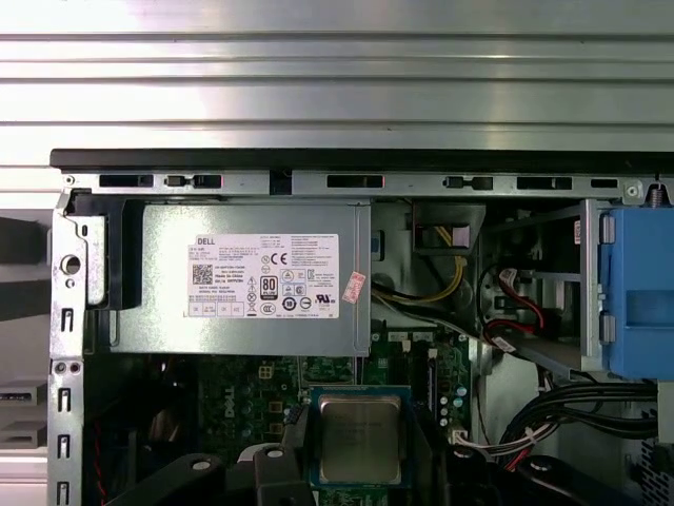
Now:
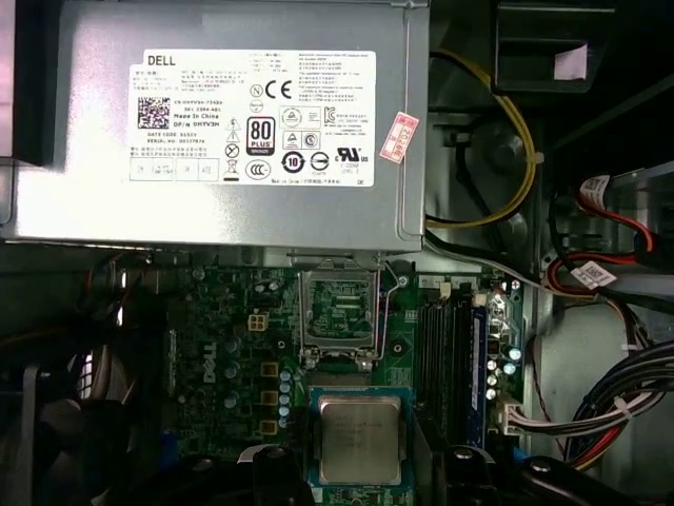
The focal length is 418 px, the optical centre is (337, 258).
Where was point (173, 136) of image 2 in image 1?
[215, 288]
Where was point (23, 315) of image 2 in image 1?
[111, 389]
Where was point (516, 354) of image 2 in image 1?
[462, 391]
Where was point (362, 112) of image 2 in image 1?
[331, 272]
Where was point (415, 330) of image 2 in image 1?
[386, 374]
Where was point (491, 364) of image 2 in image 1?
[443, 399]
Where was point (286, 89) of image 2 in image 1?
[284, 258]
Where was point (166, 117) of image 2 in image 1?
[210, 277]
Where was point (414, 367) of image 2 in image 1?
hidden
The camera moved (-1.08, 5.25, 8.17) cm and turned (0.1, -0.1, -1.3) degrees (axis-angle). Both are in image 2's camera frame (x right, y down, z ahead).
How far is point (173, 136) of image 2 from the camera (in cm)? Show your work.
Same point in image 1: (215, 288)
Lens distortion: small
Without the rotation = (215, 288) rotated by (-0.1, 0.1, 1.3) degrees = (215, 286)
Parallax in y = 286 - 136 = 150 px
Pixels from centre = 286 - 258 = 28 px
Depth = (focal length * move down - pixels from centre * move ahead) / parallax = (418 * 5.25 - 28 * 8.17) / 150 = (2194.5 - 228.76) / 150 = 1965.74 / 150 = 13.1 cm
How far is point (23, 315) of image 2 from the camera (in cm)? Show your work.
Same point in image 1: (111, 389)
Lens distortion: small
Without the rotation = (111, 389) rotated by (-0.1, 0.1, 1.3) degrees = (109, 385)
Parallax in x = 109 - 23 = 86 px
Pixels from centre = 109 - 337 = -228 px
Depth = (focal length * move right - pixels from centre * move ahead) / parallax = (418 * (-1.08) - (-228) * 8.17) / 86 = (-451.44 - (-1862.76)) / 86 = 1411.32 / 86 = 16.4 cm
